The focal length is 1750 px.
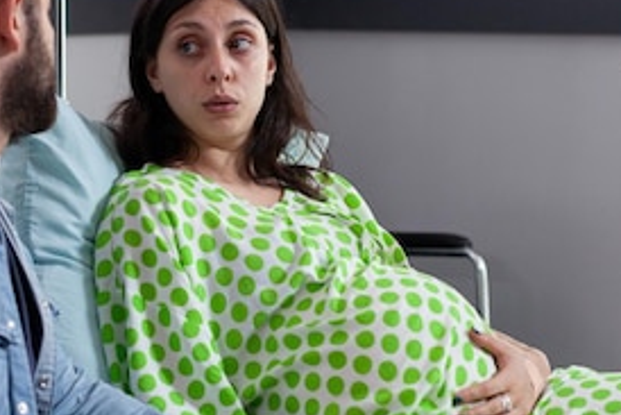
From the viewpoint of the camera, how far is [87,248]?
2373 mm

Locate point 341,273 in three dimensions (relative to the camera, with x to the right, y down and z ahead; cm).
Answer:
(4, 9, 239)

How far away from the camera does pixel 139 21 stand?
258 centimetres

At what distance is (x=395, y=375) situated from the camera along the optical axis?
7.34 ft

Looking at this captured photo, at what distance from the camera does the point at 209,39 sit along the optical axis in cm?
250

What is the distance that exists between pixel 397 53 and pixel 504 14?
0.33m

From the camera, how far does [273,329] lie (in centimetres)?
232

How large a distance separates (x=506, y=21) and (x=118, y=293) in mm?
1758

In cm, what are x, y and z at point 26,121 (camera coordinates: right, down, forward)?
(-29, -9, 182)

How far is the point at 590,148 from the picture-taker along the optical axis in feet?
12.3

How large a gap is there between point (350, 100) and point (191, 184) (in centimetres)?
180

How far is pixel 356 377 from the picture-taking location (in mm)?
2239

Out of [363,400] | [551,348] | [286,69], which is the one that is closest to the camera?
[363,400]

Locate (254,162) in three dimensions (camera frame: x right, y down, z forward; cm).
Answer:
(-8, -7, 257)

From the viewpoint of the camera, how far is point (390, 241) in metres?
2.61

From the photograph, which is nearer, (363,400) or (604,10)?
(363,400)

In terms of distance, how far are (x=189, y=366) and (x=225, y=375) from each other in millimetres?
60

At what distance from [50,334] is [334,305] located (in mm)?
501

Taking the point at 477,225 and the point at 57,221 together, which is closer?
the point at 57,221

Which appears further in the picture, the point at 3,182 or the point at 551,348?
the point at 551,348

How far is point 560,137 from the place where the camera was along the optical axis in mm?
3799

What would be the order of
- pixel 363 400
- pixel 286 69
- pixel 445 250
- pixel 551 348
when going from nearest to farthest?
pixel 363 400 < pixel 286 69 < pixel 445 250 < pixel 551 348

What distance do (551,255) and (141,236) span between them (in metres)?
1.71
